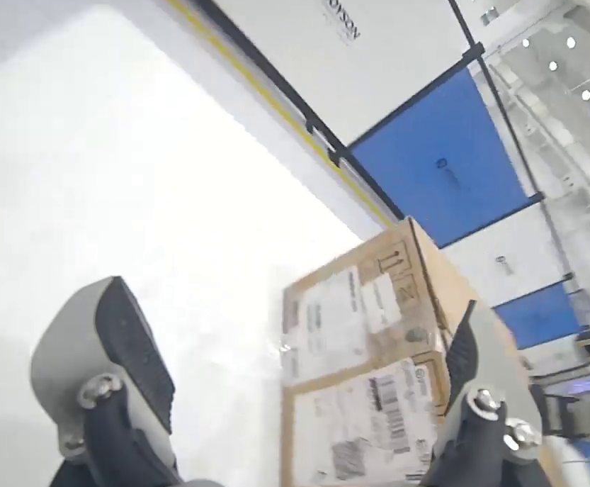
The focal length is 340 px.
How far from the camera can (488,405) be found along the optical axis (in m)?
0.07

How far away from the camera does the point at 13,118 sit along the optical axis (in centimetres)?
25.0

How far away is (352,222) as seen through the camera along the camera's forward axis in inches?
95.79

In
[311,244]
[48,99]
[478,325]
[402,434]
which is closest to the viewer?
[478,325]

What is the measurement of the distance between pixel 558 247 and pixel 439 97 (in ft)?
6.81

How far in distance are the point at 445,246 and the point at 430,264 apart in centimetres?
333.3

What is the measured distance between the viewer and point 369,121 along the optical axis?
2.52 metres

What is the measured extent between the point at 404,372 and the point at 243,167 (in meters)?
0.33

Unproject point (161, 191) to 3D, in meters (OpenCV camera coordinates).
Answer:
(-0.125, -0.049, 0.328)

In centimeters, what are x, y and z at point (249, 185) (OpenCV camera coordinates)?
(-5.8, -7.4, 45.0)

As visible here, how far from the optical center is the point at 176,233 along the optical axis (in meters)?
0.32

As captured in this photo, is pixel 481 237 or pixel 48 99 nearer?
pixel 48 99

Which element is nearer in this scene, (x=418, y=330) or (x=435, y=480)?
(x=435, y=480)

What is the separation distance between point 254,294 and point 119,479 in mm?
295

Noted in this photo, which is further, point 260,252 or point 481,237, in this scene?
point 481,237

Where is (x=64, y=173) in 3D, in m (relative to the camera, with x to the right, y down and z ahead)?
(-0.174, -0.053, 0.260)

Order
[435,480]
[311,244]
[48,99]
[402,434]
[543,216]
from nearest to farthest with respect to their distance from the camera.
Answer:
1. [435,480]
2. [402,434]
3. [48,99]
4. [311,244]
5. [543,216]

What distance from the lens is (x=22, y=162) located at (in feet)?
0.79

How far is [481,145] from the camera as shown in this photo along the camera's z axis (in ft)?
8.49

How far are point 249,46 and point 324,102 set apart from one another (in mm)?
583

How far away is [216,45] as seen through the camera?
82.82 inches

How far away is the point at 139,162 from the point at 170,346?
0.18 metres

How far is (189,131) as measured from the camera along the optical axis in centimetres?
40.6
